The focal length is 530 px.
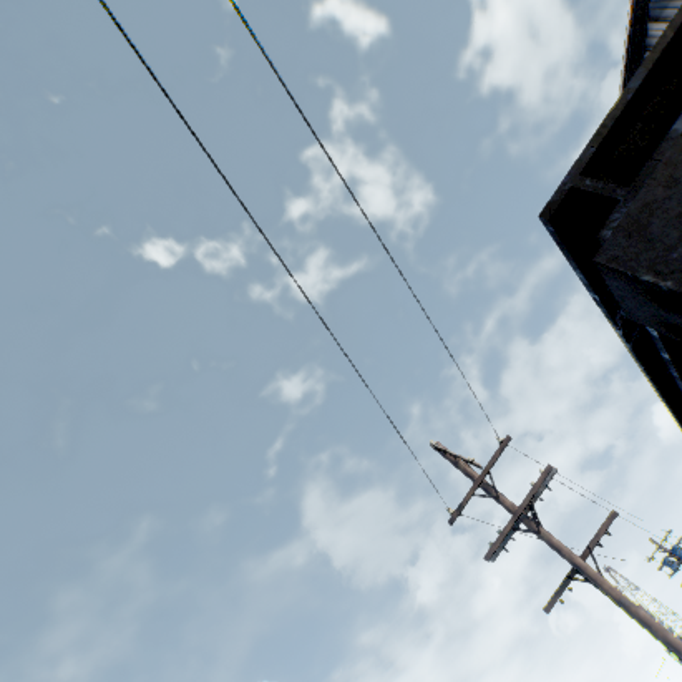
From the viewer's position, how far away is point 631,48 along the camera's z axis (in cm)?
2002

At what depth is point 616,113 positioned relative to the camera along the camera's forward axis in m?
1.24

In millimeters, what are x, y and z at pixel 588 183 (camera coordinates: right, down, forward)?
(589, -375, 1223)

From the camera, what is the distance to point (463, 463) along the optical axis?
38.7ft

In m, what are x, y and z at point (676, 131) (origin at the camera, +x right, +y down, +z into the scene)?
(0.74, -0.46, 1.13)

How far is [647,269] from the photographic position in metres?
1.05

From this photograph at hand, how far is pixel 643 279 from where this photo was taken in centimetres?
106

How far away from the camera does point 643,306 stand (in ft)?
3.95

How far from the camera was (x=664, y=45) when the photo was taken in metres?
1.22

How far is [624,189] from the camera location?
1.16m

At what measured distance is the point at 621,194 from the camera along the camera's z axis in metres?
1.16

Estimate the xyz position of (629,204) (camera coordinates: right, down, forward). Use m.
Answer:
(0.64, -0.30, 1.14)
